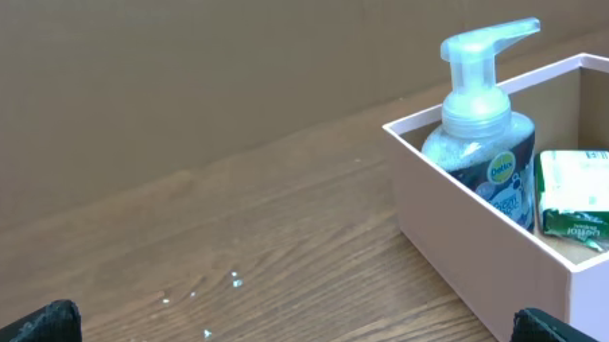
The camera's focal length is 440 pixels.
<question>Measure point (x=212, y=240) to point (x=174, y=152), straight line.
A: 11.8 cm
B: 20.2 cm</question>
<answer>B</answer>
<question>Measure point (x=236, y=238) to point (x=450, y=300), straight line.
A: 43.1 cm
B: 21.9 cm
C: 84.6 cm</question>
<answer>B</answer>
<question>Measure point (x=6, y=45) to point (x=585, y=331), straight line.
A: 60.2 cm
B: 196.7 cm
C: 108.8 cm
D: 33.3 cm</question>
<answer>A</answer>
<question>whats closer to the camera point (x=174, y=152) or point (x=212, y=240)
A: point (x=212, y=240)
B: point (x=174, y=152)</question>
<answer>A</answer>
